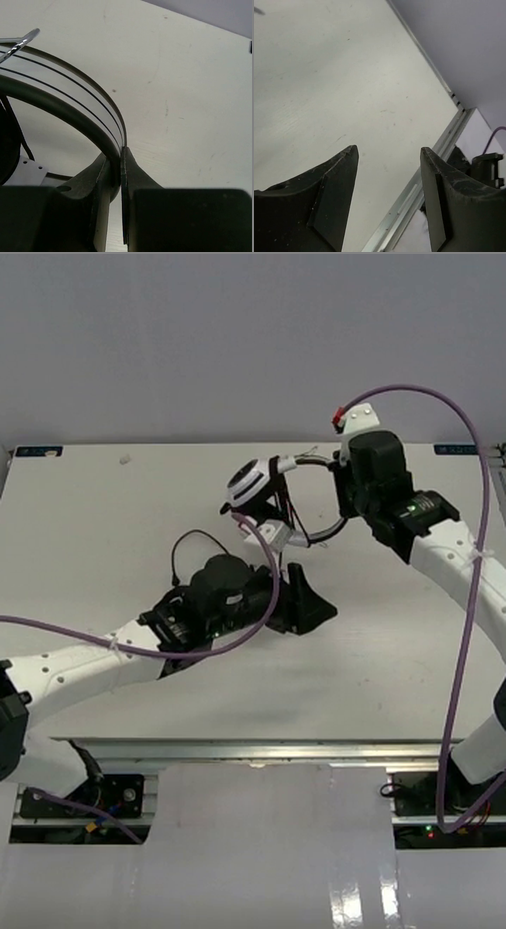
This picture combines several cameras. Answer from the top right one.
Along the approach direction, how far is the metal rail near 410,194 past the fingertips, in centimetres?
7.6 centimetres
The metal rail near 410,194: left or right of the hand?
right
